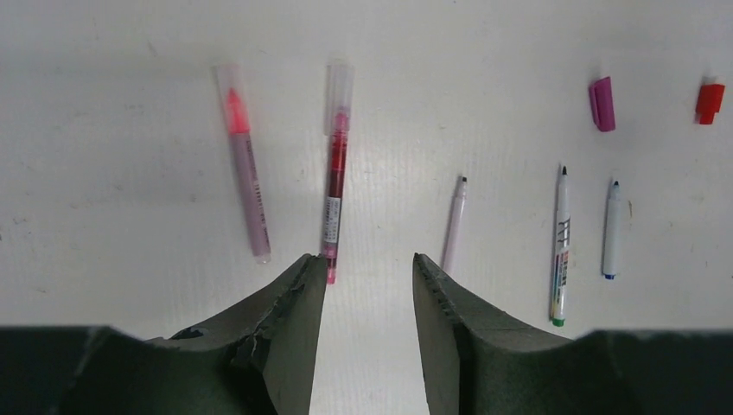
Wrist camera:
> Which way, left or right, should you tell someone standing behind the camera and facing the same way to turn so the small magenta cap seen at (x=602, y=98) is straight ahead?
right
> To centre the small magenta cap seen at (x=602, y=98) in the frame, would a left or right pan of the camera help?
right
